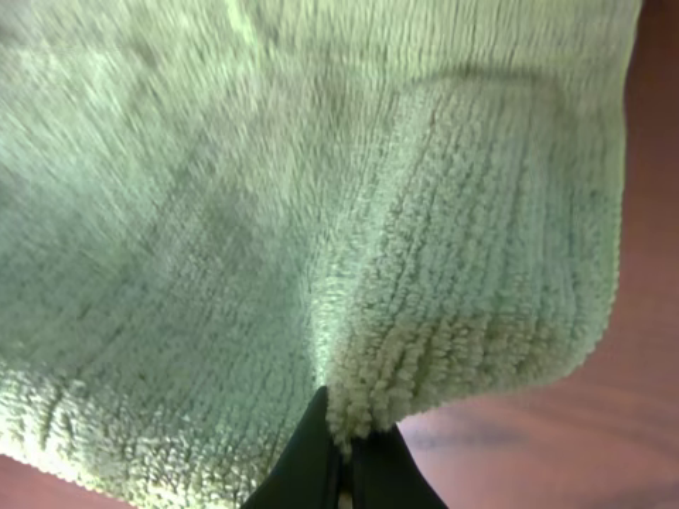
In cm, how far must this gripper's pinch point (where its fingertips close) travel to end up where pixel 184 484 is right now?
6.4

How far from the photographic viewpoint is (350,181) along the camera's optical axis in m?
0.178

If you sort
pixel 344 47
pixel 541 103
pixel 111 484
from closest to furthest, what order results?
pixel 111 484, pixel 541 103, pixel 344 47

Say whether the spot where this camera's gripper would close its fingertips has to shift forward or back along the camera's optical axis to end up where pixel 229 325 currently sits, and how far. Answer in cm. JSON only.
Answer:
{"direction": "forward", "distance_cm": 7.8}

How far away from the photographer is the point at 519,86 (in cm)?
15.9

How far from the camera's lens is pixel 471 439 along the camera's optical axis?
202mm

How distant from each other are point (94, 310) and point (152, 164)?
66mm

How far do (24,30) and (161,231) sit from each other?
11.8 centimetres

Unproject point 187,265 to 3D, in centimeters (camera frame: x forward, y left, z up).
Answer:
(18.8, 6.2, -0.4)

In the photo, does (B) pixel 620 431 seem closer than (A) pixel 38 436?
No

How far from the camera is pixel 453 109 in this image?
6.15 inches

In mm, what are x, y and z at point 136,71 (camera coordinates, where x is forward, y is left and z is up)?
(202, 89, 81)

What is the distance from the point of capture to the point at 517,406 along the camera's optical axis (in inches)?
7.65

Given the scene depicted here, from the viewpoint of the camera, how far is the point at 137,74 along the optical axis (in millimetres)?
202

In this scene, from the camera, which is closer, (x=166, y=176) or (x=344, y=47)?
(x=344, y=47)

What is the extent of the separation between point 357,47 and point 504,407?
160 millimetres

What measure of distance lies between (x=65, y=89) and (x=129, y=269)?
0.095m

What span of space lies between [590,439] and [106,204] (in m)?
0.232

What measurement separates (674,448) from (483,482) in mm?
78

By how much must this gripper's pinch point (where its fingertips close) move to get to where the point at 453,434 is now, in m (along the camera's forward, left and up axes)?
(0.109, -0.050, -0.046)

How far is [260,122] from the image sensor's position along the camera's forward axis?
0.620 ft

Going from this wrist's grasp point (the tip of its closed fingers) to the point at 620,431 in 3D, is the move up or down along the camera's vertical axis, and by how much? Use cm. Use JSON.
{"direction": "down", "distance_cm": 3.9}

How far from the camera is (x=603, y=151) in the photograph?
157 millimetres

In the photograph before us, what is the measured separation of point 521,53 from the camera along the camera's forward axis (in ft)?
0.527

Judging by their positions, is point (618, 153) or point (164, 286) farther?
point (164, 286)

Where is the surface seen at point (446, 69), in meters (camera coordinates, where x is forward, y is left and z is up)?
(0.166, -0.039, 0.067)

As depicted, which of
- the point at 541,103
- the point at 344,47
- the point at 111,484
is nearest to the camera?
the point at 111,484
